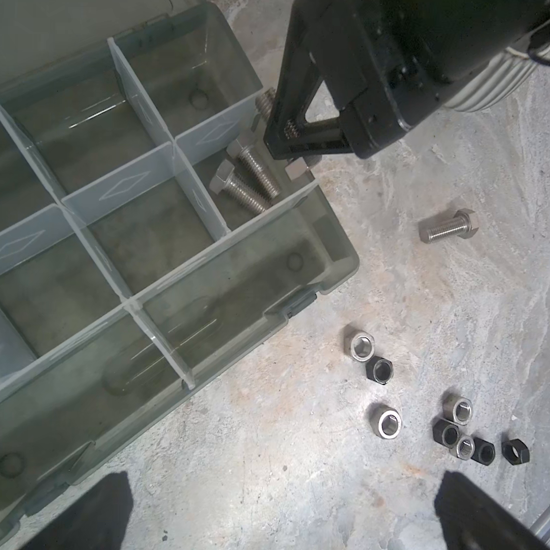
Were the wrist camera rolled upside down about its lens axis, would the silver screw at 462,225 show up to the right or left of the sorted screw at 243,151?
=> left
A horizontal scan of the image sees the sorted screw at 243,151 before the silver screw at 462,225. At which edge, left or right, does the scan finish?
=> right
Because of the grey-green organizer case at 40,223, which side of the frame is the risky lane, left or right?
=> left
